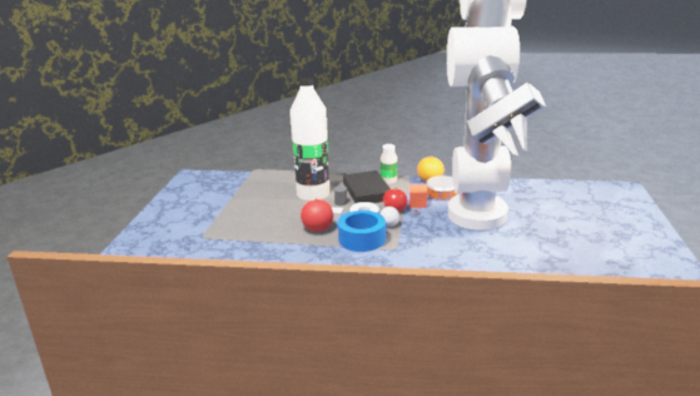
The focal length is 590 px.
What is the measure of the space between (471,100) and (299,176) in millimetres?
490

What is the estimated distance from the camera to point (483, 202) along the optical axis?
1374 millimetres

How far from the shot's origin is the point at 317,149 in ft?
4.882

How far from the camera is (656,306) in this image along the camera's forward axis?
938 millimetres

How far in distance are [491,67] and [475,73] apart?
31 mm

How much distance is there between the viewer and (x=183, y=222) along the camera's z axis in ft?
4.795

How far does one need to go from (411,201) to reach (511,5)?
53.3 centimetres

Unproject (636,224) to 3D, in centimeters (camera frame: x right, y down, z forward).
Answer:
(67.9, 6.3, 137.9)

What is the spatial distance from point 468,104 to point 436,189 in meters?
0.286

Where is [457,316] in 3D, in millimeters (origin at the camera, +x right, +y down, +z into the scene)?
(183, 199, 996)

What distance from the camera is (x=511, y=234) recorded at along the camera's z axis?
135.6cm

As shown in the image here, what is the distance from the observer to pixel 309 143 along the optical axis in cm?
147.5

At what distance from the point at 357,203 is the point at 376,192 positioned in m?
0.057

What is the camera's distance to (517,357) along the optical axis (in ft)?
3.343

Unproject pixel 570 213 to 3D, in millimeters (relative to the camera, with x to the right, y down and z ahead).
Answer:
(544, 38, 1438)

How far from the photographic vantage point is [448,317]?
3.280ft

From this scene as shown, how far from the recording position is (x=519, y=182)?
1607 millimetres

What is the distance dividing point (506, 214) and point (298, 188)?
53.4cm
